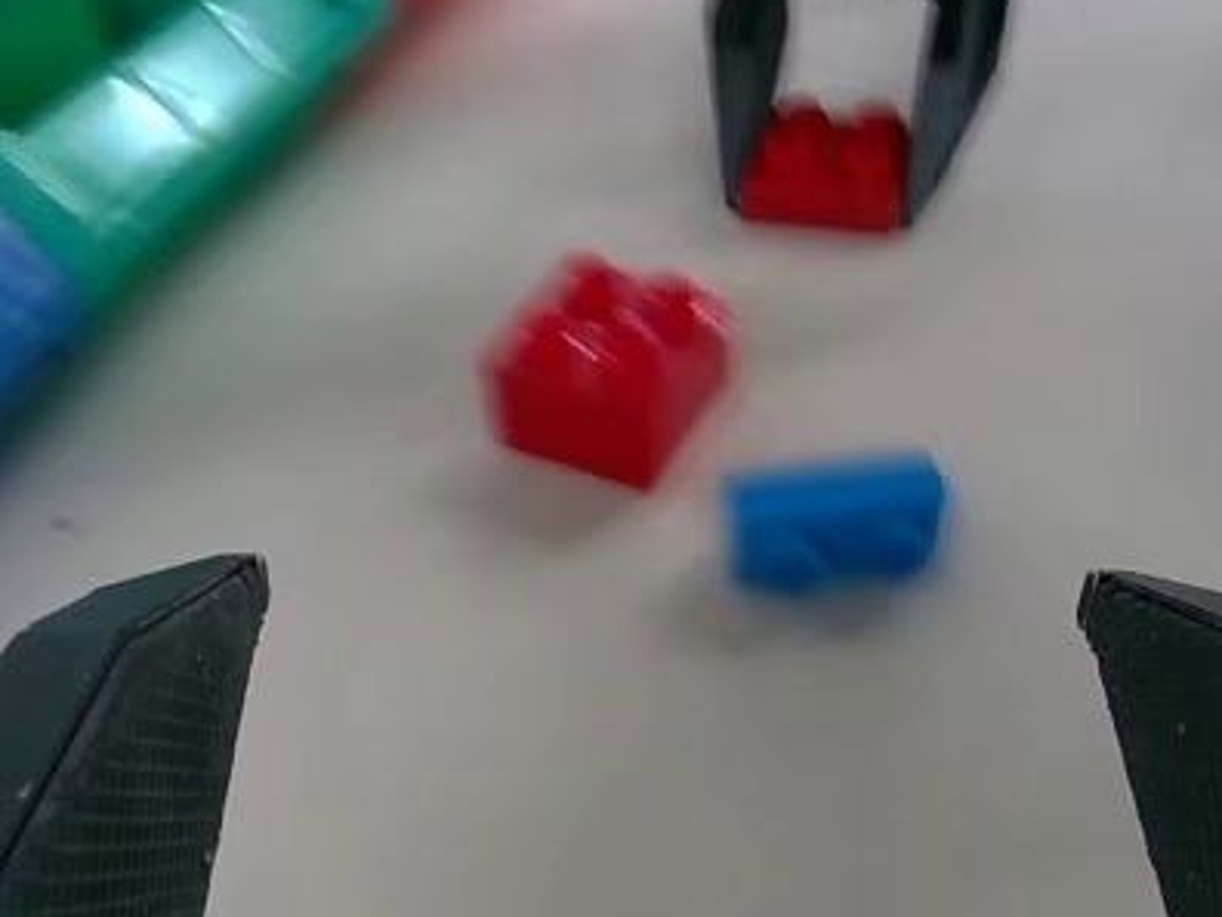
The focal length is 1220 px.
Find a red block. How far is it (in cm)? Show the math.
Location: (609, 368)
Opposite edges: (506, 333), (708, 400)
Size in pixels = √((708 − 506)² + (400 − 333)²) = 213 px
Actual size ≈ 3.6 cm
Depth = focal length × actual size ÷ size in pixels = 1220 × 3.6 ÷ 213 = 20.6 cm
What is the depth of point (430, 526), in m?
0.205
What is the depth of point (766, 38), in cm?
25.8
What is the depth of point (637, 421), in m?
0.196
